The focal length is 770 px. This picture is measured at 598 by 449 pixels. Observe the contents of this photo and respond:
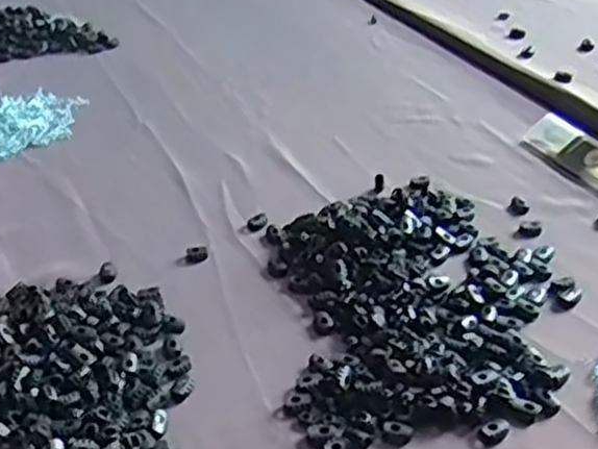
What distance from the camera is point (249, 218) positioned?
0.84 meters

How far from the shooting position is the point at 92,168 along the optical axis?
0.94 metres

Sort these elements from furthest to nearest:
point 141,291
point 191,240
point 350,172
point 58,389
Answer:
point 350,172 > point 191,240 > point 141,291 > point 58,389

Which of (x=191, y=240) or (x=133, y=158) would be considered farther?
(x=133, y=158)

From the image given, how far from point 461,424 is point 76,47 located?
0.93 metres

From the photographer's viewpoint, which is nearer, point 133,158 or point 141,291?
point 141,291

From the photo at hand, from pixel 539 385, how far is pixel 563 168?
359 mm

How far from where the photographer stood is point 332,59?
119.2 cm

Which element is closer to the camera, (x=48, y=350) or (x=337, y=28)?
(x=48, y=350)

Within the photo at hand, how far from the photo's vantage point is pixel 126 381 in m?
0.62

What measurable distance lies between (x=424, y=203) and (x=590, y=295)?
187mm

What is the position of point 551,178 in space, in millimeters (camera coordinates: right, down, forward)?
(282, -50, 898)

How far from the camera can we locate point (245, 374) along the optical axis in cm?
64.1

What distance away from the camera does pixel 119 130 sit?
1.02 meters

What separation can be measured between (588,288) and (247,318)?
0.32m

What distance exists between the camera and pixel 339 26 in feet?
4.30

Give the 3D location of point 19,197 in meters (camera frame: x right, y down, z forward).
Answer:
(-0.328, -0.032, 0.887)

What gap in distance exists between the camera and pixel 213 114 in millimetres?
1062

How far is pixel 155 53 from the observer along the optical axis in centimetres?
122.1

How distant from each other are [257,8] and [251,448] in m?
0.98

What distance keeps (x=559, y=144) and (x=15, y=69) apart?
0.80 metres

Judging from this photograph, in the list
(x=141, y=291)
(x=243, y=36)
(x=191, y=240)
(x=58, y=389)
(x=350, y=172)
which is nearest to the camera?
(x=58, y=389)

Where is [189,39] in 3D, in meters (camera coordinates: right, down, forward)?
(-0.182, -0.303, 1.281)
